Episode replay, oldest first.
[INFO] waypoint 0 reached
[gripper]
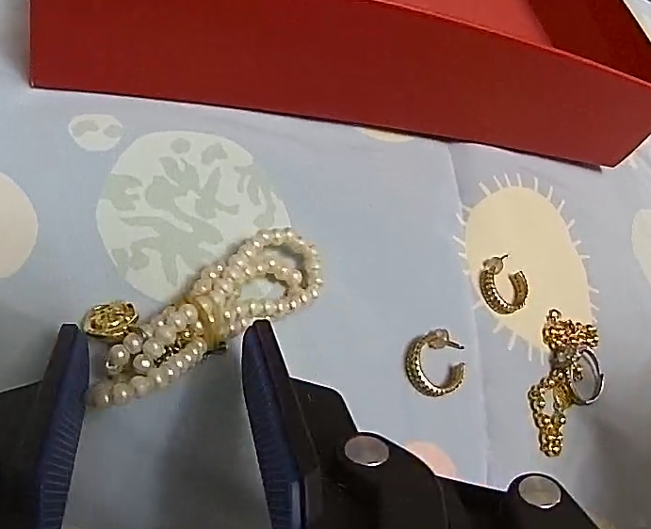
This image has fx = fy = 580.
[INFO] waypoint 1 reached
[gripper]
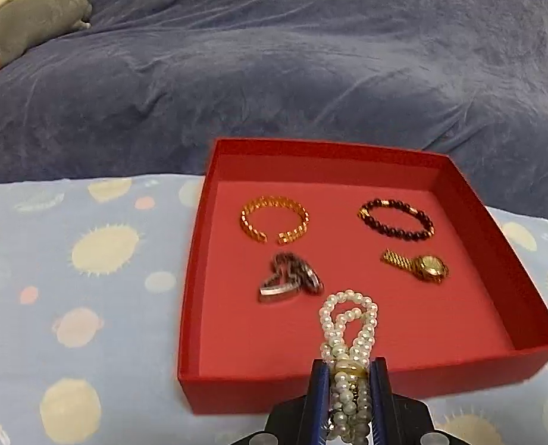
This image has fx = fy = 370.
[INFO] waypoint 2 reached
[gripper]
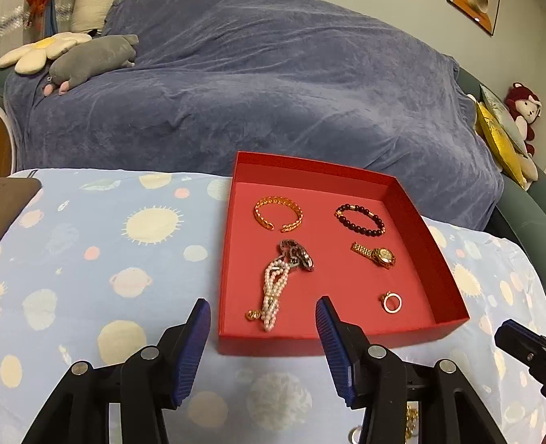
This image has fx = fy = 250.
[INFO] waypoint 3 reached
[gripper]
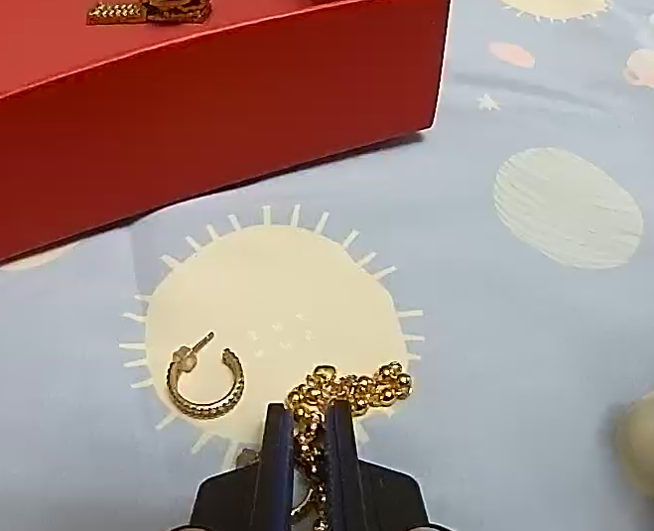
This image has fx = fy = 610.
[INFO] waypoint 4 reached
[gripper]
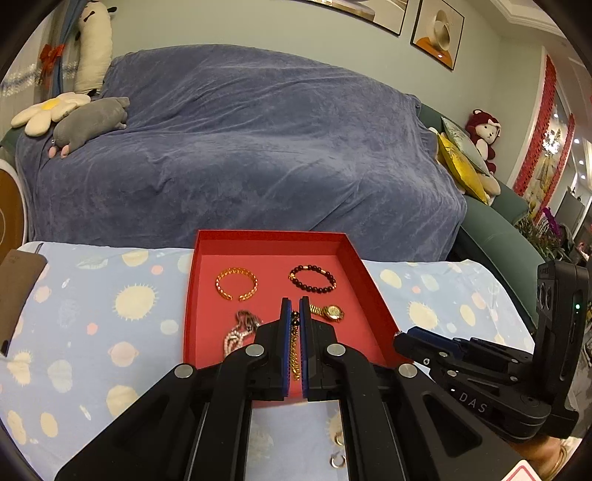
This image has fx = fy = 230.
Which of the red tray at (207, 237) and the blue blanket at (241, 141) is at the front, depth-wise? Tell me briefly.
That would be the red tray.
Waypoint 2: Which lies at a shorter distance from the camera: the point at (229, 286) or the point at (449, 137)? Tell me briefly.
The point at (229, 286) is the nearer one.
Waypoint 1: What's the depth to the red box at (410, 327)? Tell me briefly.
Roughly 246 mm.
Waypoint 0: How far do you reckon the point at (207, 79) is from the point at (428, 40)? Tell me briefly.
Close to 63 mm.
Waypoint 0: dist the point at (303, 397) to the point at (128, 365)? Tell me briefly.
About 45 mm.
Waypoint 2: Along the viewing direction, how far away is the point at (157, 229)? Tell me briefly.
Roughly 256 mm.
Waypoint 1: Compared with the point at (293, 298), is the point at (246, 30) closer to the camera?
no
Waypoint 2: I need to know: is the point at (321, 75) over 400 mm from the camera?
yes
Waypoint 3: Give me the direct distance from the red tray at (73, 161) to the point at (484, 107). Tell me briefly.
It's about 134 mm.
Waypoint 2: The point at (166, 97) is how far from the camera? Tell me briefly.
647 mm, roughly.
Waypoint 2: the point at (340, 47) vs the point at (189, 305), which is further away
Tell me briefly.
The point at (340, 47), by depth.
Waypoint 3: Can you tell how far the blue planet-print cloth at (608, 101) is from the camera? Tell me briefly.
209 mm, roughly.
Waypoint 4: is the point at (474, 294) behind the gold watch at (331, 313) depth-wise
yes
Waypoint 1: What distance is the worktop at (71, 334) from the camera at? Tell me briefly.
Roughly 224 mm from the viewpoint.
